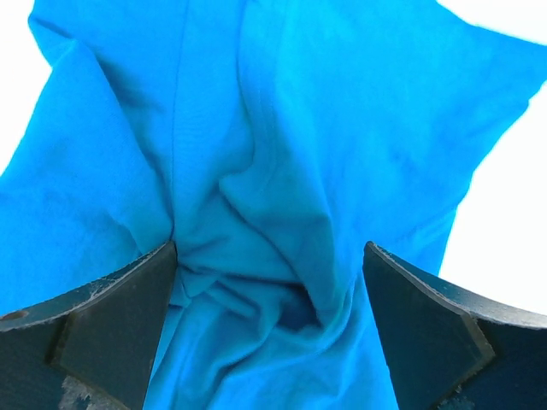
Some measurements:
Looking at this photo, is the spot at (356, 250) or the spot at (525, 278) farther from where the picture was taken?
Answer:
The spot at (525, 278)
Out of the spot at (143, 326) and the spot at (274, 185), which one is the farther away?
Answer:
The spot at (274, 185)
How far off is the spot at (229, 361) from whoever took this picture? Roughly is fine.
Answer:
Roughly 6 inches
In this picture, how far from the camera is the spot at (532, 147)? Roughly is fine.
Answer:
Roughly 9 inches
